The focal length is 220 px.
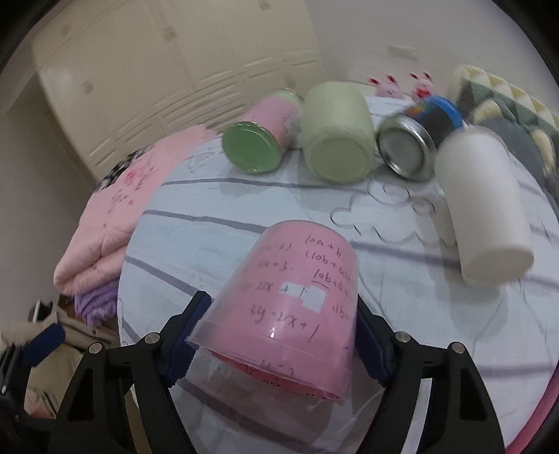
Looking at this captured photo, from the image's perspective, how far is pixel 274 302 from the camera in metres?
0.069

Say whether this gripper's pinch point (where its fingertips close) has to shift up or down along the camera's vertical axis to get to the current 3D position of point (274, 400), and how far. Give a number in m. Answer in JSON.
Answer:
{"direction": "down", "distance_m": 0.047}

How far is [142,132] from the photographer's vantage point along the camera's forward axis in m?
1.398

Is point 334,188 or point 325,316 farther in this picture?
point 334,188

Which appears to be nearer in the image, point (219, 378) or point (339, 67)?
point (219, 378)

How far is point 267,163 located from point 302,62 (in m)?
1.959

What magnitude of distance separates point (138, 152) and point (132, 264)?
4.182ft

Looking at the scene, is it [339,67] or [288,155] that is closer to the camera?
[288,155]

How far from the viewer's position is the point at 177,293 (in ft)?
0.501

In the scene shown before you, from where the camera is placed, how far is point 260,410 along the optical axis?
86 millimetres

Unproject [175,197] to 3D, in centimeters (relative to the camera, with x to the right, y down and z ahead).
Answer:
(-12.8, -5.3, 25.1)

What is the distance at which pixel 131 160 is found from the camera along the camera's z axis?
103.6 cm

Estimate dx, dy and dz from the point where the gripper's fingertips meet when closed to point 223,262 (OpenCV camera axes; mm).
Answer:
(-41, -19, 32)

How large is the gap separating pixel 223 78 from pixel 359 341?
1.926m

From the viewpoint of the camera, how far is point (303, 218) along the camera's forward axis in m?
0.169

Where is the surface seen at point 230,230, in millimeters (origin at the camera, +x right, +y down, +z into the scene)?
(-39, -7, 183)

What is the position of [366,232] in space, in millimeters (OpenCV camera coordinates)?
(64, -5, 143)

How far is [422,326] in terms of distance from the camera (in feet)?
0.298

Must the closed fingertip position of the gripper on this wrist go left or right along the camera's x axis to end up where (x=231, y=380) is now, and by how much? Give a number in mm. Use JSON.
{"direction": "left", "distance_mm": 26}

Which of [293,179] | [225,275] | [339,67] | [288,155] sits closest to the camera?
[225,275]

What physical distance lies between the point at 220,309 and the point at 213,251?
0.102 metres

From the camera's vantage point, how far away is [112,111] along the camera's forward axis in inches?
45.21

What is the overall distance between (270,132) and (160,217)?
162 mm

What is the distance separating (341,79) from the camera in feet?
4.729

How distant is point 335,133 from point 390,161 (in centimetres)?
6.4

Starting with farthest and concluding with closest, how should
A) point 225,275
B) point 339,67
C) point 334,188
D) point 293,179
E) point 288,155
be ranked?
point 339,67
point 288,155
point 293,179
point 334,188
point 225,275

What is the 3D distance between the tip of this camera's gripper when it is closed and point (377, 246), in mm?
74
